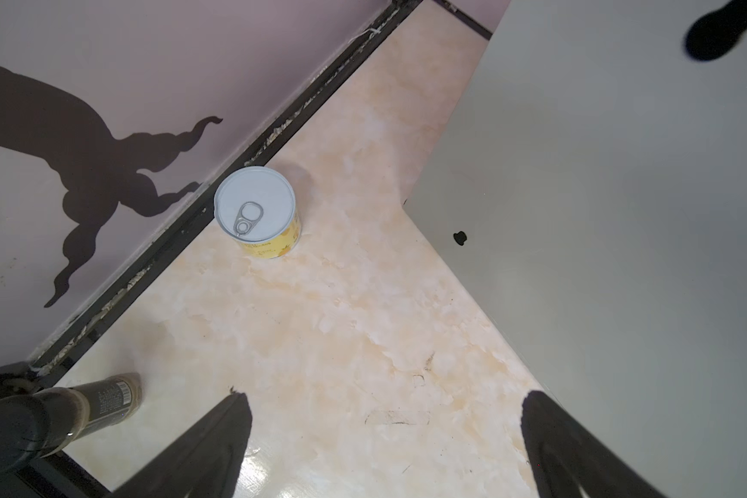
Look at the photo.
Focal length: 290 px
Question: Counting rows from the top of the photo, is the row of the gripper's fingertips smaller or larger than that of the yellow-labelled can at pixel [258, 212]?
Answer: larger

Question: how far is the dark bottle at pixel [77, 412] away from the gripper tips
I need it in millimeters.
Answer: 247

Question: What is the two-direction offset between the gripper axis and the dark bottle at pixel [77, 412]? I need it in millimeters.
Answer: left 213 and down 101

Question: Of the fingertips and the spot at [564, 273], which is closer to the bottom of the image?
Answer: the fingertips

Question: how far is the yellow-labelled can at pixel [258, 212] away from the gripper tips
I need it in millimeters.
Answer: 235

